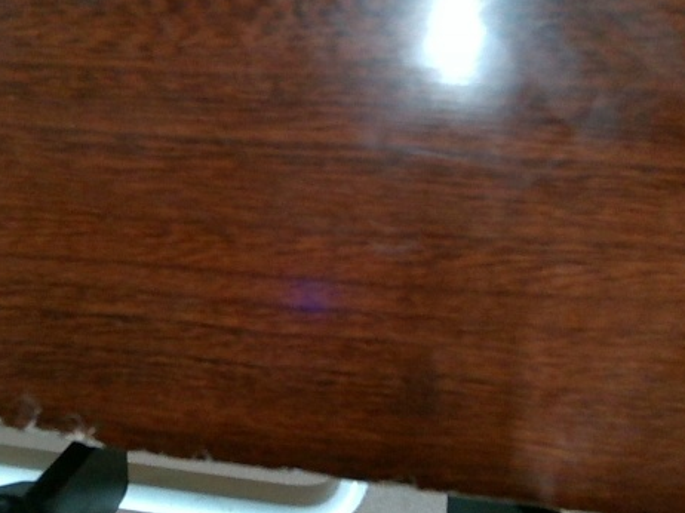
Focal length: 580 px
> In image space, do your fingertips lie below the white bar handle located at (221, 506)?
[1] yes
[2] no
2
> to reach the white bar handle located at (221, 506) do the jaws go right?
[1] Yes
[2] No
2
